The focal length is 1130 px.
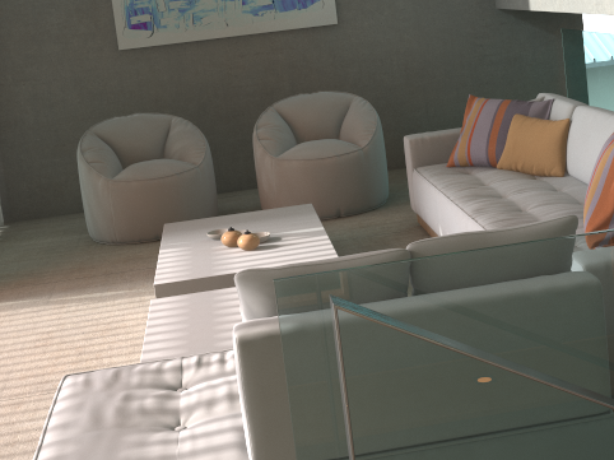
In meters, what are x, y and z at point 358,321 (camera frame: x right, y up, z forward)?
(0.11, -0.20, 2.47)

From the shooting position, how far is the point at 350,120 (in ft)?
25.9

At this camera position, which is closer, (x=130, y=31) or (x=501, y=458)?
(x=501, y=458)

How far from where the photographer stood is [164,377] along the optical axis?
12.2 feet

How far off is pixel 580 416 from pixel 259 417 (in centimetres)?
82

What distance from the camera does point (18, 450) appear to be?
4353 millimetres

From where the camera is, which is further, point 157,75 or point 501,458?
point 157,75

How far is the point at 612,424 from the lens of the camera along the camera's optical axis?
2.58 metres

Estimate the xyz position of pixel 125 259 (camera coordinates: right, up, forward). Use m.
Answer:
(-1.14, -0.18, 7.21)

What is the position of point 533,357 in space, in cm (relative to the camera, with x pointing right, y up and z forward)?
(51, -28, 253)

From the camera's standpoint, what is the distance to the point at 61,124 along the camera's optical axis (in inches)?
348

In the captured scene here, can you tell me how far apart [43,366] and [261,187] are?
2797 mm

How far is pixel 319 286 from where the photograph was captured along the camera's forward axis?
2.45 meters

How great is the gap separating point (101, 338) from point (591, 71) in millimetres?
4544

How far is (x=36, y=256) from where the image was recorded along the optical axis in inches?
300

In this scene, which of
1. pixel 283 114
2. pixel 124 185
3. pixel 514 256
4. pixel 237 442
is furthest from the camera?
pixel 283 114

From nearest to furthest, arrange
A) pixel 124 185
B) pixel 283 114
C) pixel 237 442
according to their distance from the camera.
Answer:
pixel 237 442 → pixel 124 185 → pixel 283 114

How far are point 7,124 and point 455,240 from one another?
21.1 ft

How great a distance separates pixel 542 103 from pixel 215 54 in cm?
324

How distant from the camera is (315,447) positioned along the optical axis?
8.28 ft

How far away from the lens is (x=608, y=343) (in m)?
2.54

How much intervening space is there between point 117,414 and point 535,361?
1405mm

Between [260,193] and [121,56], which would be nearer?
[260,193]
